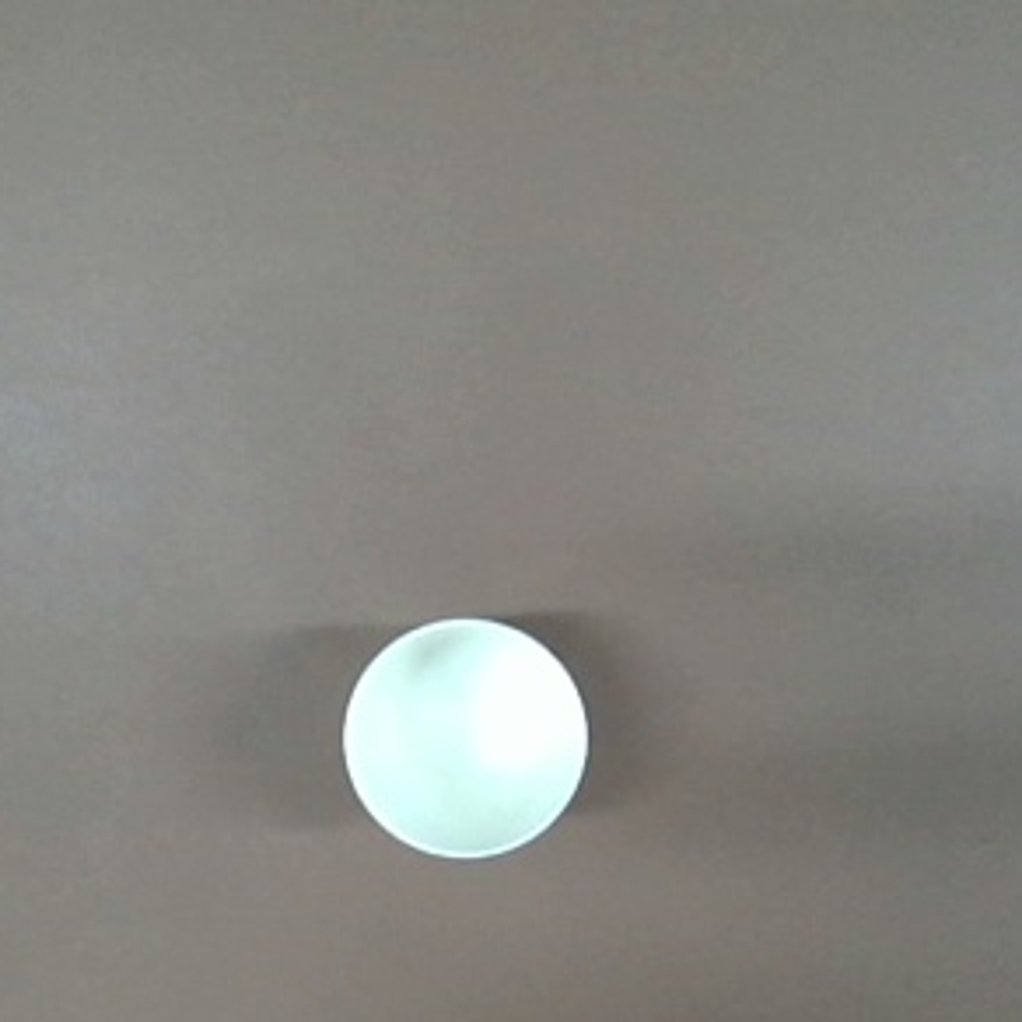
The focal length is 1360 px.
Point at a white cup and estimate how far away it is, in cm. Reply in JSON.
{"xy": [467, 722], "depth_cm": 44.0}
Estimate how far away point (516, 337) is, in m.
0.495
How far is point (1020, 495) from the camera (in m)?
0.505
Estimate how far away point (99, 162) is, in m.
0.486
